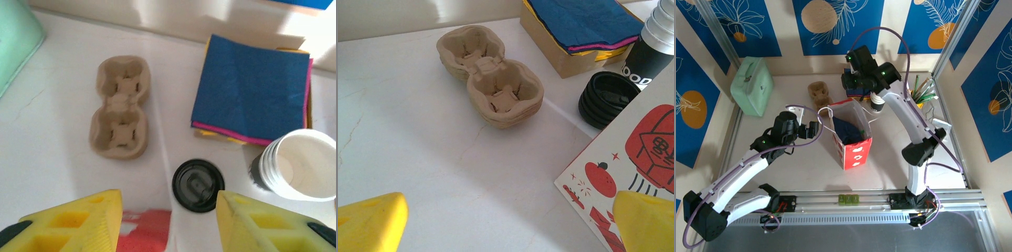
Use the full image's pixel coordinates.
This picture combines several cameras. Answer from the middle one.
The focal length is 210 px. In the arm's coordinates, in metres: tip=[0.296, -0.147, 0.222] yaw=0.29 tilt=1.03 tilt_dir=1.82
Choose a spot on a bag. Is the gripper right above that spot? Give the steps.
Bag: at (632, 158)
Spot straight below the gripper: (499, 240)
Error right in the image ≈ 0.096 m
Error up in the image ≈ 0.042 m
Image right, in the arm's axes = (cos(yaw), sin(yaw)) = (cos(0.29), sin(0.29)) = (0.958, 0.286)
Image up, in the arm's axes = (-sin(yaw), cos(yaw)) = (-0.286, 0.958)
Move = error right × image right + error up × image up = 0.096 × (0.958, 0.286) + 0.042 × (-0.286, 0.958) = (0.080, 0.068) m
New position = tip + move = (0.296, -0.147) + (0.080, 0.068) = (0.376, -0.079) m
Distance to move = √(0.080² + 0.068²) = 0.105 m
Lined up (within 0.02 m)? 0.105 ≥ 0.02, so no
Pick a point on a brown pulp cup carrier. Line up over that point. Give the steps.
Brown pulp cup carrier: at (490, 73)
Spot straight below the gripper: (499, 240)
Error right in the image ≈ -0.019 m
Error up in the image ≈ 0.230 m
Image right, in the arm's axes = (cos(yaw), sin(yaw)) = (cos(0.29), sin(0.29)) = (0.958, 0.286)
Image up, in the arm's axes = (-sin(yaw), cos(yaw)) = (-0.286, 0.958)
Move = error right × image right + error up × image up = -0.019 × (0.958, 0.286) + 0.230 × (-0.286, 0.958) = (-0.084, 0.215) m
New position = tip + move = (0.296, -0.147) + (-0.084, 0.215) = (0.212, 0.068) m
Distance to move = √((-0.084)² + 0.215²) = 0.231 m
Lined up to begin with (within 0.02 m)? 0.231 ≥ 0.02, so no
